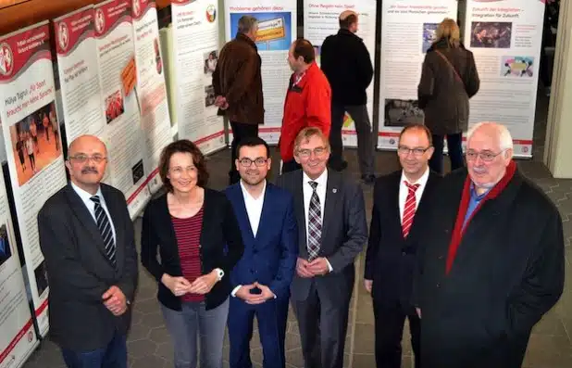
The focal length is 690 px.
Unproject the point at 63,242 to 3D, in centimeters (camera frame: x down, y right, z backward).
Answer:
(29, -109, -338)

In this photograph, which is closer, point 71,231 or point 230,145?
point 71,231

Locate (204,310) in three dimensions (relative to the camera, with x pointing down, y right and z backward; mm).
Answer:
(662, -431, -3623)

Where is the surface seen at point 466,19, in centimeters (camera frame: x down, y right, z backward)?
(-191, 208, -797)

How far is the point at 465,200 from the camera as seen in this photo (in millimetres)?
3189

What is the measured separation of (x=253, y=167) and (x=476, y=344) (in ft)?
4.58

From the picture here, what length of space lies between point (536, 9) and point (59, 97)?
5320 millimetres

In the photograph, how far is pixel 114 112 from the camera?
6125mm

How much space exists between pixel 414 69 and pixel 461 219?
534 centimetres

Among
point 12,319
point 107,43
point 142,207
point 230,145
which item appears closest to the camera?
point 12,319

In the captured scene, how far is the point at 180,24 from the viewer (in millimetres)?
7523

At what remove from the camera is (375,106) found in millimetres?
10836

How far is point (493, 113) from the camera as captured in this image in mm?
8281

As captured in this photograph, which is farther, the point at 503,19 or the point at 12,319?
the point at 503,19

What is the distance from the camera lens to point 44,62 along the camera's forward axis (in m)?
4.68

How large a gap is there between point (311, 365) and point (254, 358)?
62 centimetres

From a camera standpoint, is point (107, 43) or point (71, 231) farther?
point (107, 43)

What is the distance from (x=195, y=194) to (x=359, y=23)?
205 inches

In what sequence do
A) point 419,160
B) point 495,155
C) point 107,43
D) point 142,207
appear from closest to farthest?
point 495,155 → point 419,160 → point 107,43 → point 142,207

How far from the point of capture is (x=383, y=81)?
331 inches

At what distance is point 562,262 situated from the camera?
3.04 metres

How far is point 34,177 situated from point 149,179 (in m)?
2.67

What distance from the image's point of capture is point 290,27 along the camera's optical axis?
8.38 meters
